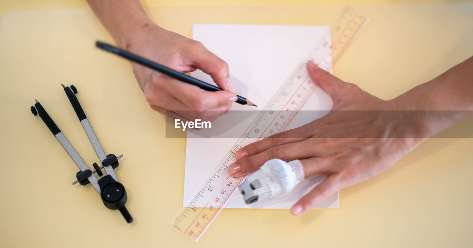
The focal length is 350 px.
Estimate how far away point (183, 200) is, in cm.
35.4
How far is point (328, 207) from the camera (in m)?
0.35
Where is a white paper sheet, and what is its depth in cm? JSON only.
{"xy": [258, 85], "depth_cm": 39.6}
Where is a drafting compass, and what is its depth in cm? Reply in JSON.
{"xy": [85, 173], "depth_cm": 34.4}
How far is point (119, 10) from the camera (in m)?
0.39
